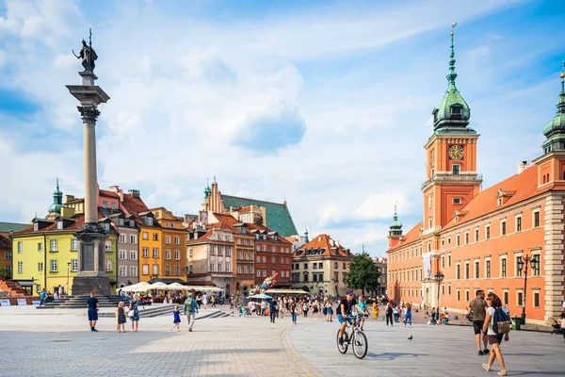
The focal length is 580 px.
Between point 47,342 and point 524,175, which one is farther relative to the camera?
point 524,175

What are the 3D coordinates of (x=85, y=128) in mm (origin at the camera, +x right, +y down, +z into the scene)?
(-13292, -4029, 39281)

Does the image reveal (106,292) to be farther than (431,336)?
Yes

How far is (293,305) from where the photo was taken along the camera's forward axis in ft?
121

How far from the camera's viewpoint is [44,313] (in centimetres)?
3434

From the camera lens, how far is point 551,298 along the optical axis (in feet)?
128

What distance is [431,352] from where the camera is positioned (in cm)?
1719

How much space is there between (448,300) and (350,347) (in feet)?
174

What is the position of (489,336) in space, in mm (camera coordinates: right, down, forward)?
(4734, 3397, 13352)

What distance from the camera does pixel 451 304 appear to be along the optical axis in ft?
216

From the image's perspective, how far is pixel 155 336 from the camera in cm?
2269

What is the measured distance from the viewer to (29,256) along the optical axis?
242 feet

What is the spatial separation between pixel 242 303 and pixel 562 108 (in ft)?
106

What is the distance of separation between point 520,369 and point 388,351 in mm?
4661

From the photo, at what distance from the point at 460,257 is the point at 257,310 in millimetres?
24648

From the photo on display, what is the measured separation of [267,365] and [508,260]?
3839cm

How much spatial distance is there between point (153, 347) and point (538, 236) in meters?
32.3

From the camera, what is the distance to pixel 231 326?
3086 centimetres

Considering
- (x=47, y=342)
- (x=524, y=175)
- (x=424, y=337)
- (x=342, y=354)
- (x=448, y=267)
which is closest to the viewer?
(x=342, y=354)

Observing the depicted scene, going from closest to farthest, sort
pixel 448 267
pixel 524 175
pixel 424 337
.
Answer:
pixel 424 337 < pixel 524 175 < pixel 448 267

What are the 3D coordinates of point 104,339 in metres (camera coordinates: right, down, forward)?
(-6.38, 5.43, 20.95)

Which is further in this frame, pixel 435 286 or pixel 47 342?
pixel 435 286

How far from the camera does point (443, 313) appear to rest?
43531mm
